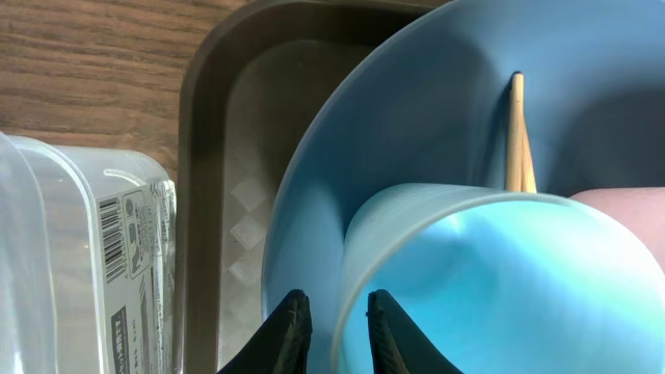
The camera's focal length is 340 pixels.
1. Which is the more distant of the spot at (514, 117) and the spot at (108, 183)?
The spot at (514, 117).
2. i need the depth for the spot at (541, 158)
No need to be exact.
0.16m.
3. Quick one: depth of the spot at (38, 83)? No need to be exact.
0.14m.
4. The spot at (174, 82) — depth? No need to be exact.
0.14m.
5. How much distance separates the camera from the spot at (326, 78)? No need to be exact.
0.15m.
